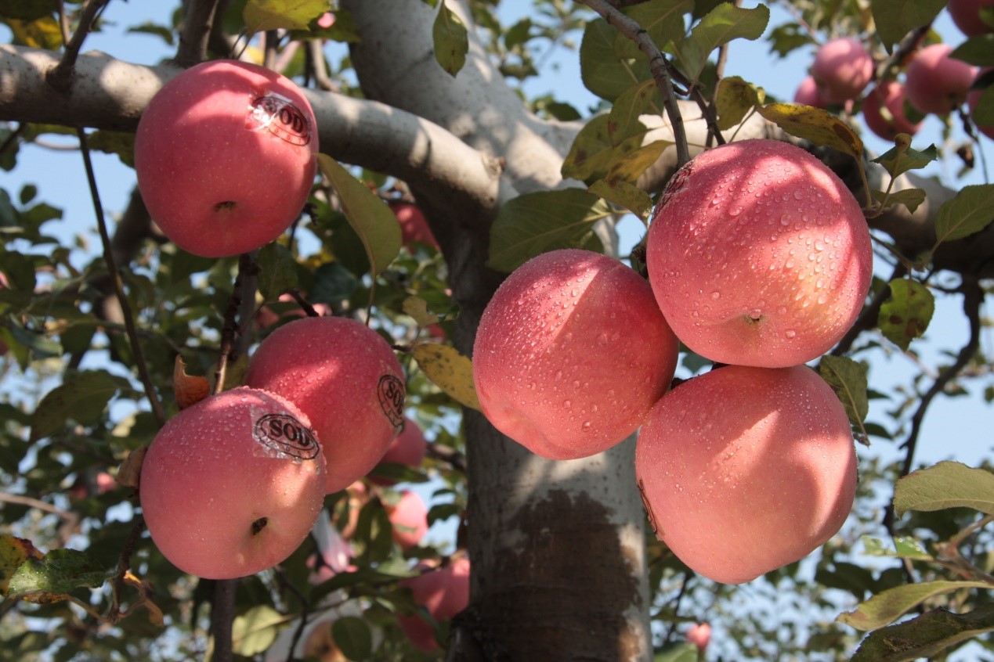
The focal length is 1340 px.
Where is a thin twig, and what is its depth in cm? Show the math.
Pixel: (118, 286)
Edges: (77, 131), (160, 426)
Apparent span = sqrt((160 - 77)^2 + (426 - 131)^2) = 306 px
Actual span: about 15.4 cm
Depth = focal length * actual span / apparent span = 1340 * 15.4 / 306 = 67.4 cm
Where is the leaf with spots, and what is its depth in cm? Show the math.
Pixel: (905, 311)
Edges: (894, 343), (916, 281)
Apparent span = sqrt((916 - 894)^2 + (343 - 281)^2) = 66 px
Actual span: about 3.4 cm
Depth = focal length * actual span / apparent span = 1340 * 3.4 / 66 = 69.0 cm
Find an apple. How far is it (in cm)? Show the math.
Pixel: (760, 254)
Edges: (700, 155), (817, 355)
Apparent span = sqrt((817 - 700)^2 + (355 - 155)^2) = 232 px
Actual span: about 8.5 cm
Depth = focal length * actual span / apparent span = 1340 * 8.5 / 232 = 49.1 cm
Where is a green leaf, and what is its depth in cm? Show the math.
Pixel: (898, 602)
Edges: (840, 622), (983, 583)
Apparent span = sqrt((983 - 840)^2 + (622 - 583)^2) = 148 px
Actual span: about 6.2 cm
Depth = focal length * actual span / apparent span = 1340 * 6.2 / 148 = 56.1 cm
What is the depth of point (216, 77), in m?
0.623
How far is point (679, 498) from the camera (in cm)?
50.8
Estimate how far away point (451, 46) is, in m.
0.696
